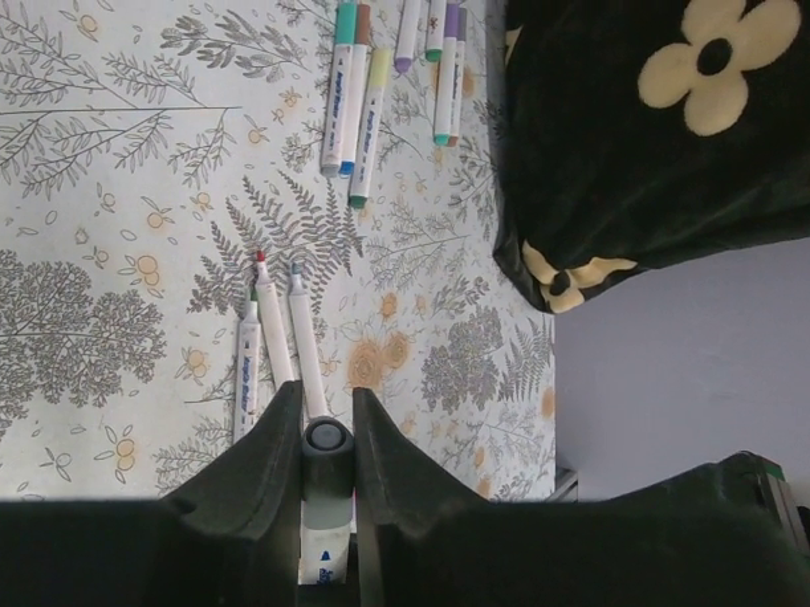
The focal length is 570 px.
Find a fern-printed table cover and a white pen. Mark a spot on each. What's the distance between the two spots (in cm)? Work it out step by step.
Fern-printed table cover: pixel (47, 159), depth ~ 25.9 cm
White pen: pixel (378, 66), depth ~ 41.9 cm
Gap across the image ~ 19.9 cm
Depth gap = 41.9 - 25.9 = 16.0 cm
Total distance = sqrt(gap across the image**2 + depth gap**2) = sqrt(19.9**2 + 16.0**2) = 25.5 cm
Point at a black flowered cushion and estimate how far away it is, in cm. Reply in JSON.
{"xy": [703, 111], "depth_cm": 44.5}
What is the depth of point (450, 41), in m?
0.487
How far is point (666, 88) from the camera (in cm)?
45.7
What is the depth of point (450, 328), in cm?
52.8
